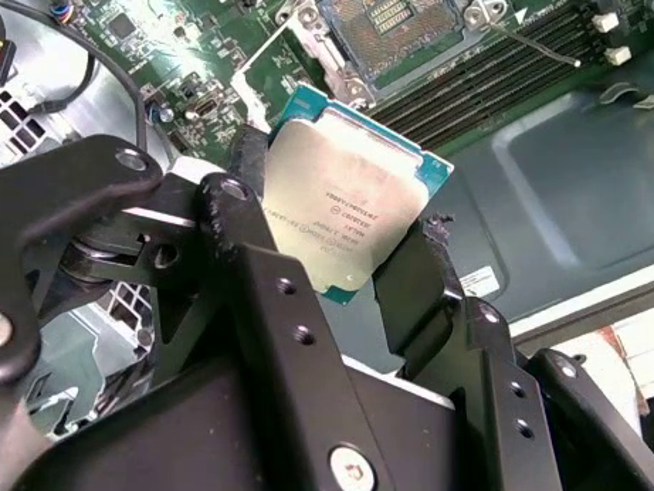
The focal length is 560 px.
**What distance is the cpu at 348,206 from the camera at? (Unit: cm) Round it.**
15 cm

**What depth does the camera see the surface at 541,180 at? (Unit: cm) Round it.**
28 cm

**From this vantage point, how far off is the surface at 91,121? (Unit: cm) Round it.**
33 cm

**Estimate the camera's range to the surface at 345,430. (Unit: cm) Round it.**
7 cm

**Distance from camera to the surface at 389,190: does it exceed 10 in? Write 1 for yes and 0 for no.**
0

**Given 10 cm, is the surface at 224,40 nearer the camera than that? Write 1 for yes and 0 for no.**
0

